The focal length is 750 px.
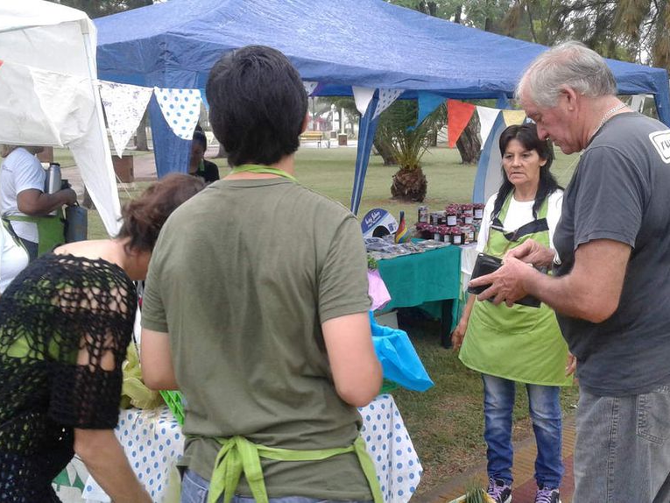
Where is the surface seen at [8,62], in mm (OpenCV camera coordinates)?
(-1545, -894, 3616)

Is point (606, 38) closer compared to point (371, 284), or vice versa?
point (371, 284)

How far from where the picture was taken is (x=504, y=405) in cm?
315

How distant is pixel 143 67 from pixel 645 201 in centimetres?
323

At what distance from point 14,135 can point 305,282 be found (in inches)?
119

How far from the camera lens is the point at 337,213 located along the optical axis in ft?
4.57

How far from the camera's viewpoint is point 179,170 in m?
4.33

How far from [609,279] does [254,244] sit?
856 mm

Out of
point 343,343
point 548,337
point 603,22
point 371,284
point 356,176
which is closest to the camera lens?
point 343,343

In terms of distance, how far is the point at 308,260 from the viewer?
135 centimetres

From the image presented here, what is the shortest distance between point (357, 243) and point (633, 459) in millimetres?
1016

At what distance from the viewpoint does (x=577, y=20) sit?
1090cm

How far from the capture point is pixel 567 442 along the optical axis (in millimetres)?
4097

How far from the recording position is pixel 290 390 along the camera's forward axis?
140 centimetres

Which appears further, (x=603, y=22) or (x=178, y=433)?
(x=603, y=22)

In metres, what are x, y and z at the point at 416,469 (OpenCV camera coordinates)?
(0.30, 0.80, 2.75)

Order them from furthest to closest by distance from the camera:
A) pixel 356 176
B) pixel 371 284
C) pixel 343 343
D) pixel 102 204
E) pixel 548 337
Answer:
pixel 356 176, pixel 371 284, pixel 102 204, pixel 548 337, pixel 343 343

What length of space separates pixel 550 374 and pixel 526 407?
1.76m

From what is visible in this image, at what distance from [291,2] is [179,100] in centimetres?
209

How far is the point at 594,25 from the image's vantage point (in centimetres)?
1077

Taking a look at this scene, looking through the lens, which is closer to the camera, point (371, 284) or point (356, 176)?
point (371, 284)

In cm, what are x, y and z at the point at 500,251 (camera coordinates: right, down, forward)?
(70, 0, 316)

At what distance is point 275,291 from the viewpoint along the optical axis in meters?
1.37
